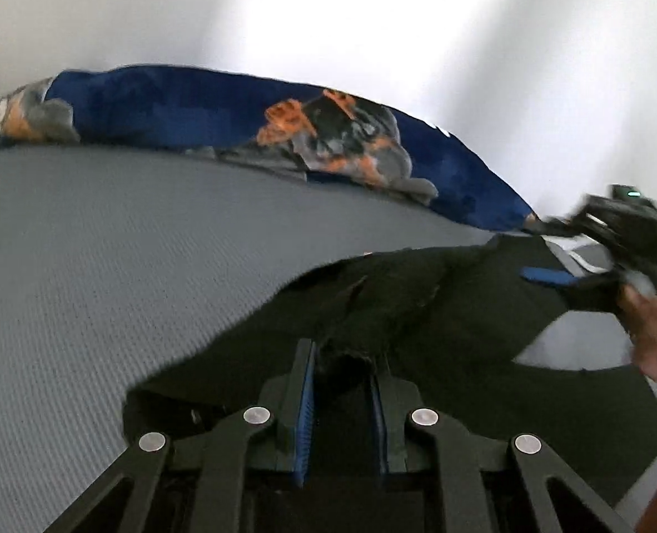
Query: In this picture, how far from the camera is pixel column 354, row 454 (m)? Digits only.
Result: 0.149
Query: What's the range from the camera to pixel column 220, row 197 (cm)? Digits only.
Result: 40.5
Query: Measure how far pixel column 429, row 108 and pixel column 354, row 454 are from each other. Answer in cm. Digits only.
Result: 56.4
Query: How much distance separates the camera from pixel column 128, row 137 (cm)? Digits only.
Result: 37.4
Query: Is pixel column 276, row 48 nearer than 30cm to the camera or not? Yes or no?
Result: no
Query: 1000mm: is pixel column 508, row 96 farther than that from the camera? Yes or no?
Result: no
